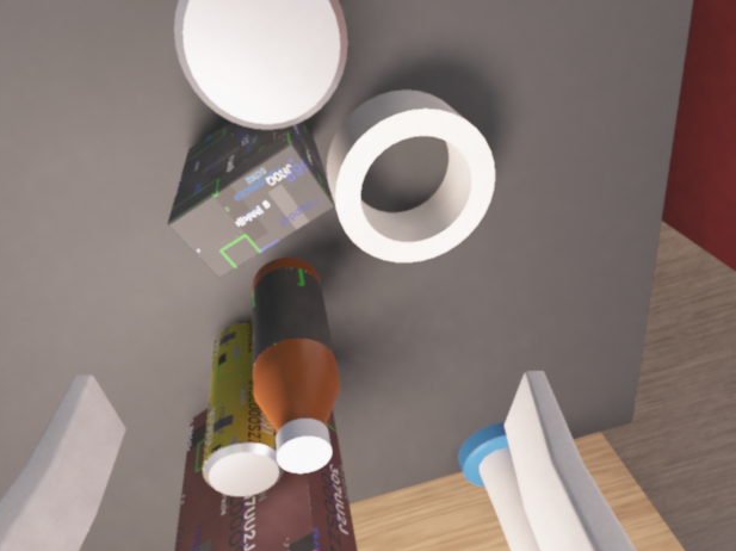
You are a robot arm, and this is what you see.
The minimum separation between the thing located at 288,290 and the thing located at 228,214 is 6.4 cm.
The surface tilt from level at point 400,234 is 90 deg.
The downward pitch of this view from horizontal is 55 deg.
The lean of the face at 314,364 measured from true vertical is 22 deg.
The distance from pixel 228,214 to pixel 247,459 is 16.4 cm.
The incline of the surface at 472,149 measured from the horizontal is 0 deg.
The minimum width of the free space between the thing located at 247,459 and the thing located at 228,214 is 11.3 cm.
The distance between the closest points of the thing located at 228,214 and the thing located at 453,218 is 1.3 cm.
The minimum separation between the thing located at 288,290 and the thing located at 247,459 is 1.4 cm.
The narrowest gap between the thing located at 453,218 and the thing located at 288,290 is 5.1 cm.
